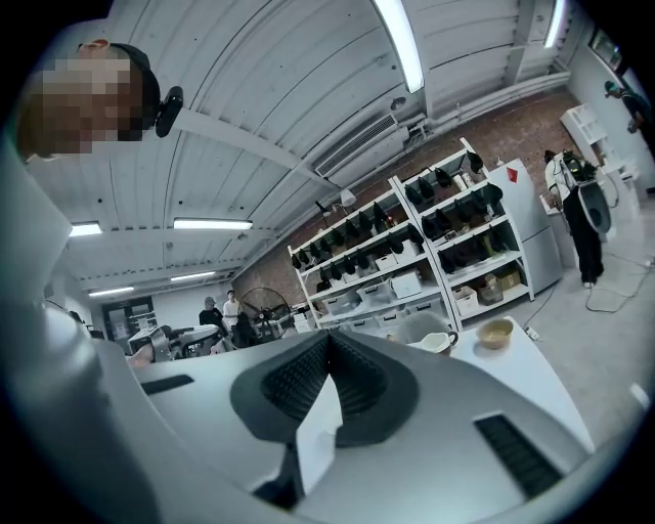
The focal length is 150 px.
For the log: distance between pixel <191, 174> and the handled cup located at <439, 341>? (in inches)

124.0 in

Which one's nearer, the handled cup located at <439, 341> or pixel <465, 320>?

The handled cup located at <439, 341>

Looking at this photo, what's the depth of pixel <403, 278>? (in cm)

199.4 cm

